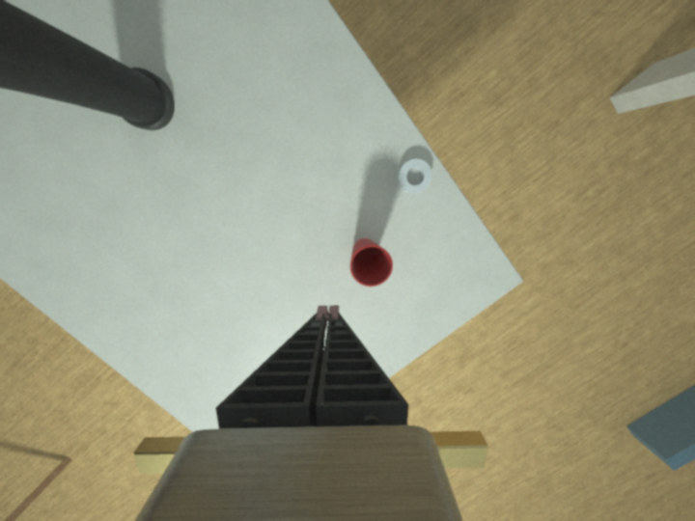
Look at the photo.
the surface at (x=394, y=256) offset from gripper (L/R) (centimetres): right by 11.0
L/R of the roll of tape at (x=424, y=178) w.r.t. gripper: right
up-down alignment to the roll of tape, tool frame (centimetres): up by 7.9
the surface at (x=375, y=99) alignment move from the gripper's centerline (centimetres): right by 6.5; up by 20.8
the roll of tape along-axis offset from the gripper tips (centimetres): 36.8
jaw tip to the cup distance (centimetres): 37.2
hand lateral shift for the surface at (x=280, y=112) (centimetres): left by 9.7
